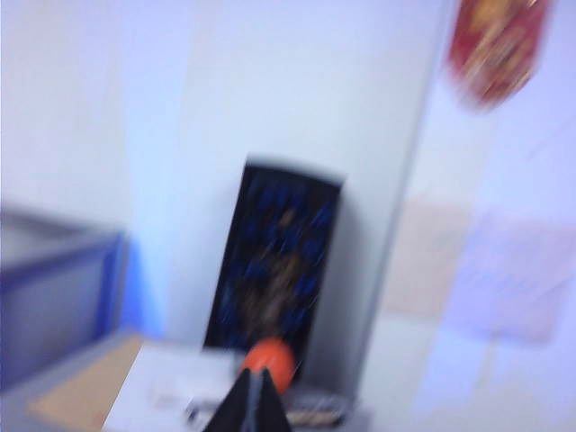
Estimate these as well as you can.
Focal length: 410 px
lens-to-point 534,128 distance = 67 cm
distant one of point 76,290, point 6,295 = point 76,290
front-most of point 176,216, point 528,386 = point 528,386
point 182,158 depth value = 98 cm
distance from camera to point 533,254 = 70 cm
point-to-point distance point 76,290–point 533,254 = 88 cm
point-to-point distance point 534,128–point 6,295 = 92 cm
